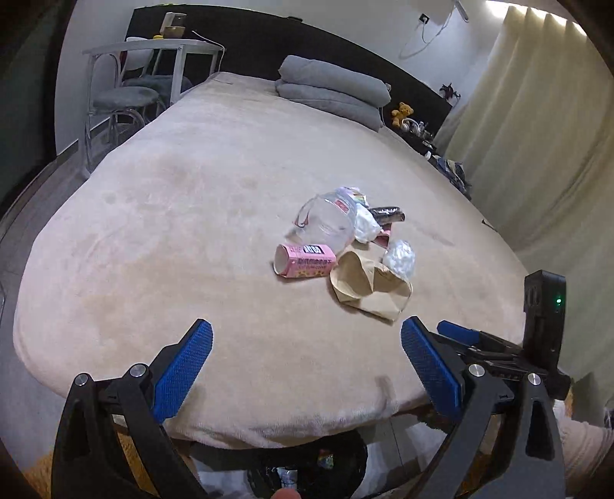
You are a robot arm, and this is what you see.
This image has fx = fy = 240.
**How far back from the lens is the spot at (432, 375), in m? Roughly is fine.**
0.08

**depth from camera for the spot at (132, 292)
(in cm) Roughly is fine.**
16

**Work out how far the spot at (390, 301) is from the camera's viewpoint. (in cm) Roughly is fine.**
26

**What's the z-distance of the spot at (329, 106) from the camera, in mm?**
1120

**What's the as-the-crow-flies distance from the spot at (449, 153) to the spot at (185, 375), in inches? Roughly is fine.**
91

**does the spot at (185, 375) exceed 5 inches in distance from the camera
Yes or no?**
no

